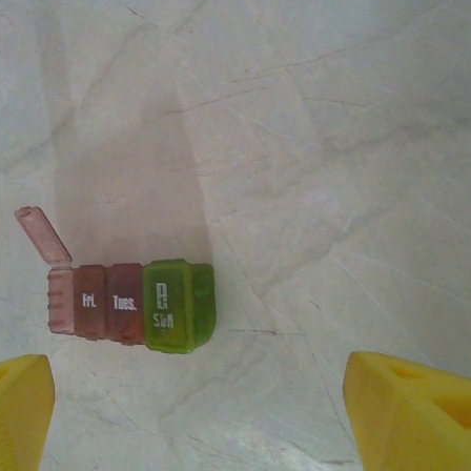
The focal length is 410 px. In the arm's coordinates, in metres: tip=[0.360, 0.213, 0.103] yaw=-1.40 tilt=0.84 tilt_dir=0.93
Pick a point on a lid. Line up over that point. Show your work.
Lid: pixel (41, 234)
Where the gripper would land: (333, 328)
Offset right in the picture ~ -0.154 m
Offset up in the picture ~ 0.044 m
Picture right, in the arm's axes = (cos(yaw), sin(yaw)) = (cos(-1.40), sin(-1.40)) = (0.170, -0.985)
Picture up, in the arm's axes = (-sin(yaw), cos(yaw)) = (0.985, 0.170)
Move = offset right * picture right + offset up * picture up = -0.154 * (0.170, -0.985) + 0.044 * (0.985, 0.170) = (0.017, 0.159) m
Target = tip + move = (0.360, 0.213) + (0.017, 0.159) = (0.377, 0.372) m
Distance to move = sqrt(0.017**2 + 0.159**2) = 0.160 m
Lined up before the move (within 0.02 m)? 0.160 >= 0.02, so no
